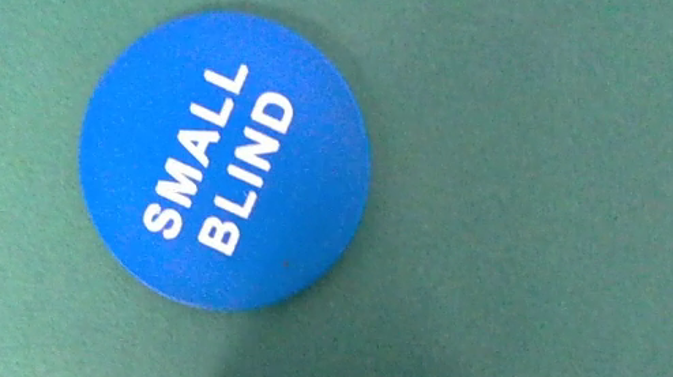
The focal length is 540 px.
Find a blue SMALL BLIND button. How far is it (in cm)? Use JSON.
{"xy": [224, 157], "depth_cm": 8.7}
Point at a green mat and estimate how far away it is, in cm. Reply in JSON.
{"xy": [578, 134], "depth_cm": 8.9}
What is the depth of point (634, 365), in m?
0.094
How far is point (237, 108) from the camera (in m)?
0.086
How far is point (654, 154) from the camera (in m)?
0.089
